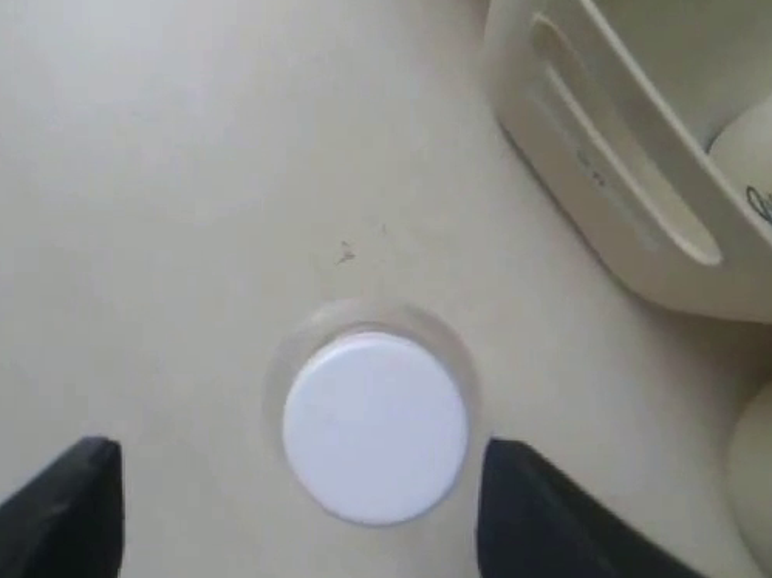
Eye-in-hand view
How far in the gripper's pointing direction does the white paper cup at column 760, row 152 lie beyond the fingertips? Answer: Around 5.4 in forward.
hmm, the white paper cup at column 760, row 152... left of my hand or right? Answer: right
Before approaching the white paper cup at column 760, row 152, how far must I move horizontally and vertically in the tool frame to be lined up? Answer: Move 5.6 in right and 1.1 in up.
